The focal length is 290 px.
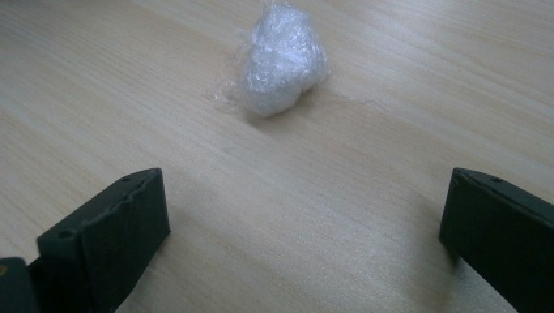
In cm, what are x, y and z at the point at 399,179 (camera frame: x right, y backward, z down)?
(4.7, -10.9, 0.9)

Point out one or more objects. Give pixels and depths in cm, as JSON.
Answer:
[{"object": "crumpled plastic wad", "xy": [280, 60], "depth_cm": 10.9}]

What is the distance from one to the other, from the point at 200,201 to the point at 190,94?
51mm

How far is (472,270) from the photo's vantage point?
94mm

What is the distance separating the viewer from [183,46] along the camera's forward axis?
0.14 metres

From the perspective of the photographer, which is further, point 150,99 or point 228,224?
point 150,99

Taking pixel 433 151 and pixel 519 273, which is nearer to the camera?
pixel 519 273

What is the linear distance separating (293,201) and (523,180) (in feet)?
0.29

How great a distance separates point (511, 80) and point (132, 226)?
0.17m

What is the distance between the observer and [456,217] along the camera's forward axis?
0.254ft

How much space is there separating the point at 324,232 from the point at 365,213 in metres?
0.02

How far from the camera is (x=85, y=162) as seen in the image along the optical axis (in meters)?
0.11

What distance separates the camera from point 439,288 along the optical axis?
9.2 cm

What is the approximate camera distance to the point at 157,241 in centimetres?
7.8

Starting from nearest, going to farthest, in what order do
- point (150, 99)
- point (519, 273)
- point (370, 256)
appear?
point (519, 273) < point (370, 256) < point (150, 99)

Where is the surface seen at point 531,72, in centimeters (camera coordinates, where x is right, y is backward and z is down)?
(12.1, -13.4, -4.0)

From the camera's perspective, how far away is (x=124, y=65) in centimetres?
13.5

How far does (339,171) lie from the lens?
4.36 inches
